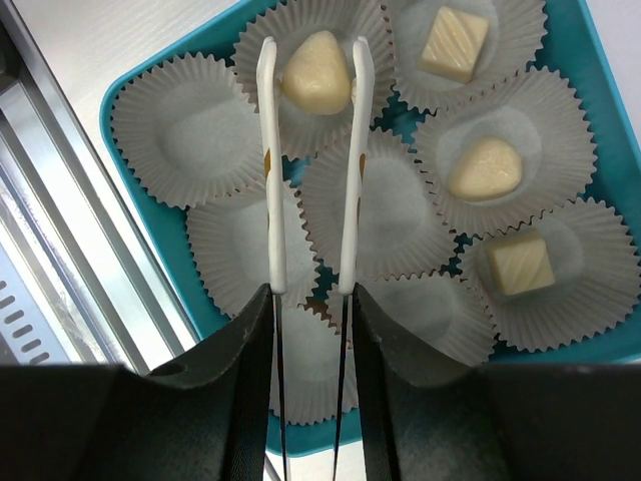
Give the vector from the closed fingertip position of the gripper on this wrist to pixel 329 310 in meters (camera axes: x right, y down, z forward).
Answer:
(0.007, 0.012, 0.041)

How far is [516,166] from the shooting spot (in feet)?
0.572

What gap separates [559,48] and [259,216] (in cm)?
15.4

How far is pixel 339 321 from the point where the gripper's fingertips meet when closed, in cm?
4.6

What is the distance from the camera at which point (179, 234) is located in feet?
0.622

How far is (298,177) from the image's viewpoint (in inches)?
7.33

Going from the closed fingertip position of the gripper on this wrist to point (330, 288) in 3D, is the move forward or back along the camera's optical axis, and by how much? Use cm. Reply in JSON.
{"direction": "forward", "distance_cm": 4.1}

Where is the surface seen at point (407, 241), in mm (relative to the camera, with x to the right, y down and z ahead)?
(42, 0, 185)

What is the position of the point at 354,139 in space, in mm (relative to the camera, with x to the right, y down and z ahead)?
(12, -36, 137)

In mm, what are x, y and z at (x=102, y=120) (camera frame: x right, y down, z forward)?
(-91, -51, 163)

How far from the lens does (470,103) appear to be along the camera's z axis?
0.167 metres

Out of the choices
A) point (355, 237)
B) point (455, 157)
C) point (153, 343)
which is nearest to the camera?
point (355, 237)

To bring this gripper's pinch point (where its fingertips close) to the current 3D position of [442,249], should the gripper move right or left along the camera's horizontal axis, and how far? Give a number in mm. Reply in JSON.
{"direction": "right", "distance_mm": 58}

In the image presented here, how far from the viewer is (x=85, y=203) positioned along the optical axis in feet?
0.777

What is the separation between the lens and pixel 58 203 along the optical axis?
0.240 m

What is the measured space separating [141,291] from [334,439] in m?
0.145

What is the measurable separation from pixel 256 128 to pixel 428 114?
88 mm

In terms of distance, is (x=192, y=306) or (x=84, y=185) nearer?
(x=192, y=306)

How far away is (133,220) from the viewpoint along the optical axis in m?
0.234

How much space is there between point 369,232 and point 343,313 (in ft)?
0.135

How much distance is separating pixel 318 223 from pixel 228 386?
12.1 cm

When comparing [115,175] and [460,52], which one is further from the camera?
[115,175]

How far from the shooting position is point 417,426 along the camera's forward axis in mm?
51

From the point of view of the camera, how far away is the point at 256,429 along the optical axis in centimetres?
9.5

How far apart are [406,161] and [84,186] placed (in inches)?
7.51

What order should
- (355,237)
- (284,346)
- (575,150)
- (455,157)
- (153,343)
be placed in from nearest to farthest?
1. (355,237)
2. (575,150)
3. (455,157)
4. (284,346)
5. (153,343)

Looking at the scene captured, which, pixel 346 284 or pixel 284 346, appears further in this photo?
pixel 284 346
